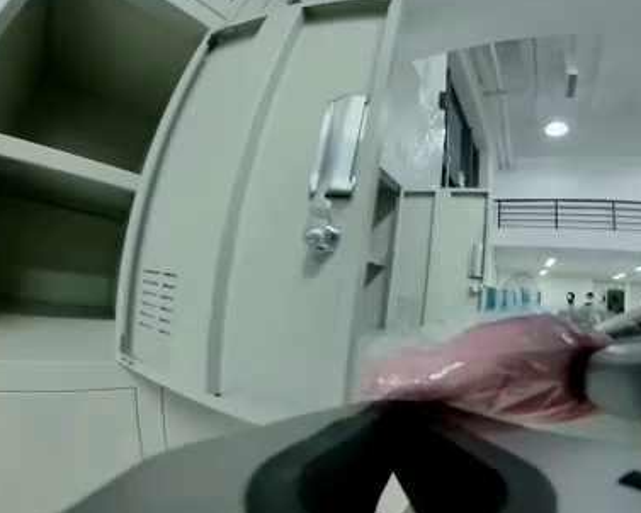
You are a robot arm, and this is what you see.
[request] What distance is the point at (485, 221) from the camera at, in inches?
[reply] 22.3 in
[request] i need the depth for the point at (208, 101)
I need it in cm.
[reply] 26.3 cm
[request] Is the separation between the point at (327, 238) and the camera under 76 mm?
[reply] no
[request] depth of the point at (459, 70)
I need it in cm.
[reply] 313.7 cm
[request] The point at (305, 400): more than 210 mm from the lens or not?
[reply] no
